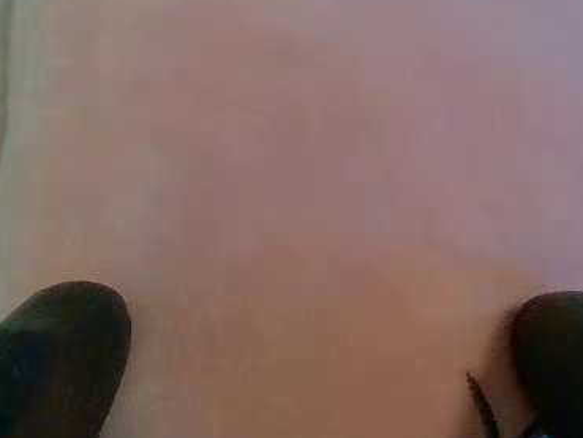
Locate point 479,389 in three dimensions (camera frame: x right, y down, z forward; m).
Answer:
(0.030, 0.027, 0.101)

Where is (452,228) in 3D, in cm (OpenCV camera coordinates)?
(2.8, 0.2, 11.1)

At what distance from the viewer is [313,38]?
4.81 inches

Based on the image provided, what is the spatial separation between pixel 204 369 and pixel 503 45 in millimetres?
84

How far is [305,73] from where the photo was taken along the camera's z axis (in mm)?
119

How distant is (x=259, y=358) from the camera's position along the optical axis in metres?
0.101

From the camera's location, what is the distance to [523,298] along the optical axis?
0.347 ft

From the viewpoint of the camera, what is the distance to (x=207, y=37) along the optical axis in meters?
0.123

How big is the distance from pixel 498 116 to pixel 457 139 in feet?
0.035

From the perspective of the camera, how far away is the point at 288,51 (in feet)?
0.396

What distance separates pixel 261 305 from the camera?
103 millimetres

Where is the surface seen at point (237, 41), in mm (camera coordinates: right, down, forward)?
(-10, -33, 122)

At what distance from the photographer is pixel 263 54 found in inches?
4.75

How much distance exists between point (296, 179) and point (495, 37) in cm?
5.0

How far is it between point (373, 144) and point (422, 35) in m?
0.026

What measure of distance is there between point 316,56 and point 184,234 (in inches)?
1.66

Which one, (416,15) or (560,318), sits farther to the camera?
(416,15)

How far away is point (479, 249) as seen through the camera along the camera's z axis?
0.358ft

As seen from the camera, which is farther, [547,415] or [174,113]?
[174,113]

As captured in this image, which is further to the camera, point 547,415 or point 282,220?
point 282,220

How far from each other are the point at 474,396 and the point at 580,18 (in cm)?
8.5
